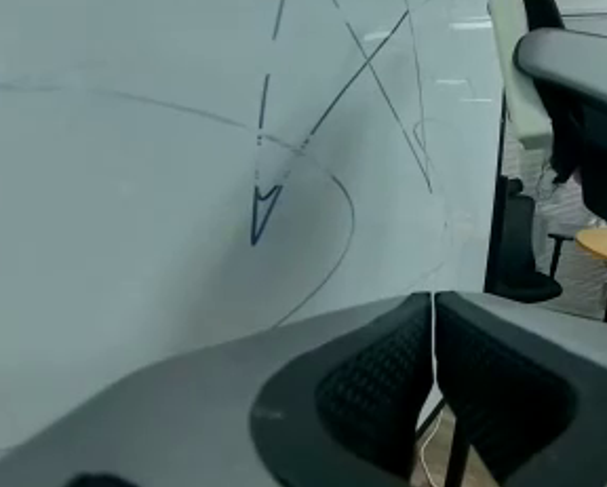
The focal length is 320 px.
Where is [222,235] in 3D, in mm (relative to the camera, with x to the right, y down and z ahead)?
(-35, -3, 150)

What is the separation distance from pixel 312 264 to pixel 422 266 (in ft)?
0.476

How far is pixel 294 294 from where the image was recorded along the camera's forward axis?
188mm

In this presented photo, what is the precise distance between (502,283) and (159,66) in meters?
1.943

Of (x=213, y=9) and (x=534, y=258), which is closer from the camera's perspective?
(x=213, y=9)

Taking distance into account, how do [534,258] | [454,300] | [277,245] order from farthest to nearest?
[534,258] > [277,245] > [454,300]

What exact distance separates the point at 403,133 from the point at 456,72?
11.7 centimetres

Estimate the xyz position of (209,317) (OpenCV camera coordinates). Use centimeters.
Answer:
(-4.2, 3.3, 15.6)

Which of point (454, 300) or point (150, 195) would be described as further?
point (150, 195)

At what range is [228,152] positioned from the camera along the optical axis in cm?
13.9

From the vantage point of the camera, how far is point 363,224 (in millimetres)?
215

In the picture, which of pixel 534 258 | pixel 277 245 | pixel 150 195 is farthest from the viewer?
pixel 534 258

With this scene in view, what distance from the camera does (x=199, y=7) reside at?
107 millimetres

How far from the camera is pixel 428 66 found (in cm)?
22.1

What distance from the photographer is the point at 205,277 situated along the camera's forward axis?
0.491 ft

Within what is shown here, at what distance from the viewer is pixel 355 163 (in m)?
0.193

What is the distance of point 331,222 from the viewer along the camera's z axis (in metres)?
0.194

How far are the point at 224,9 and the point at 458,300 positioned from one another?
0.469 feet

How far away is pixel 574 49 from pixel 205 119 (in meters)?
0.165

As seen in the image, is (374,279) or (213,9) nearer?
(213,9)

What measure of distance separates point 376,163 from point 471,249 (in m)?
0.259

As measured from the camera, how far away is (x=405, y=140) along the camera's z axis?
0.225m

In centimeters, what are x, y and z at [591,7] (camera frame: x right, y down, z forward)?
(195.5, -159.6, 118.0)
